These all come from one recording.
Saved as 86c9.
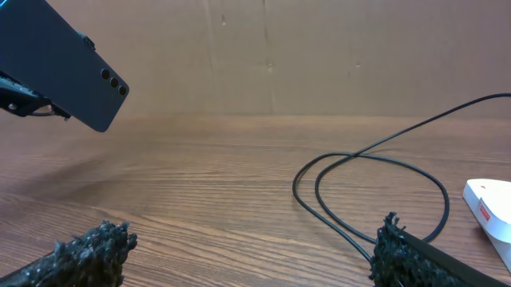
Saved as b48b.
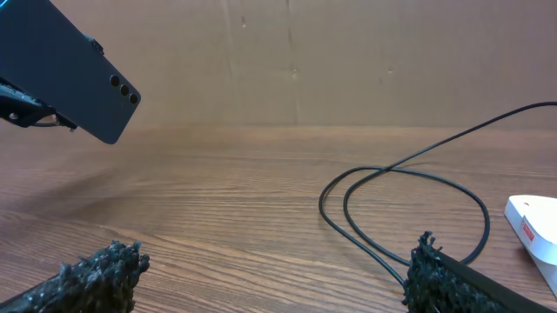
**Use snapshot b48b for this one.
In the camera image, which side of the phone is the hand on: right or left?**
right

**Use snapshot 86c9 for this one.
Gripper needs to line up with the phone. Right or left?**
left

